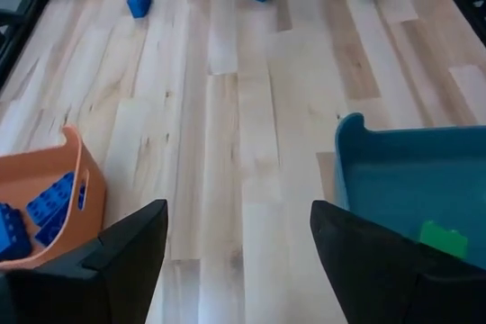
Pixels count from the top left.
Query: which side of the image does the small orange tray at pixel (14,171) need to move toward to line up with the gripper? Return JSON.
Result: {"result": "right"}
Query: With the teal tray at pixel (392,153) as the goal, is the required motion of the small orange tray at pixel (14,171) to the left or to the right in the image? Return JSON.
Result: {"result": "right"}
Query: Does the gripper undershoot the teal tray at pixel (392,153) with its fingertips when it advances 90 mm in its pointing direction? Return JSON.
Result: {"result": true}
